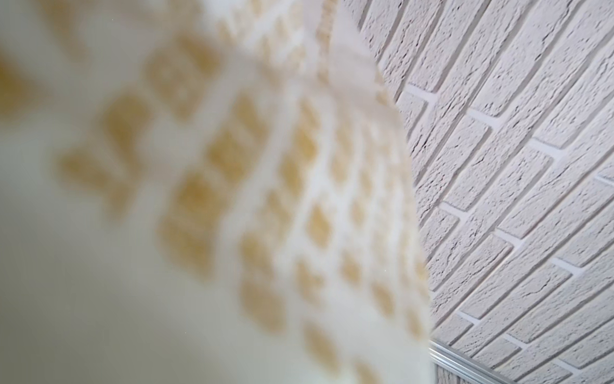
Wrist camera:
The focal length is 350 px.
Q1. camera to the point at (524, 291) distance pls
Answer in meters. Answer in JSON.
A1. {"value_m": 0.656}

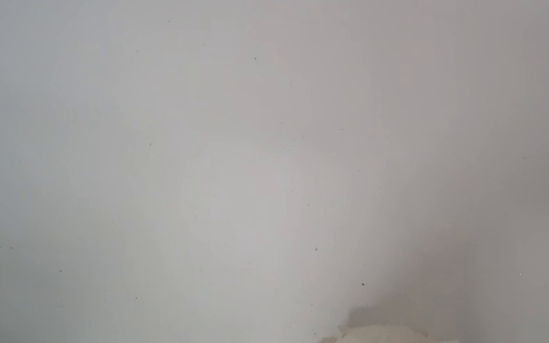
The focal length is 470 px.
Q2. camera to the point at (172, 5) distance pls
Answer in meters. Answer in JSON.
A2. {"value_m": 0.331}

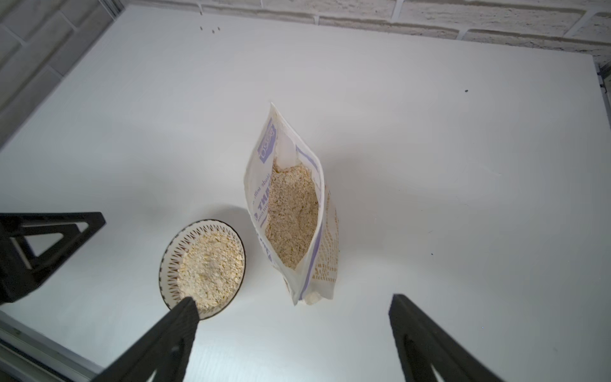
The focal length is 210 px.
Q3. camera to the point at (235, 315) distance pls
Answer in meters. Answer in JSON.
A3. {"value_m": 0.306}

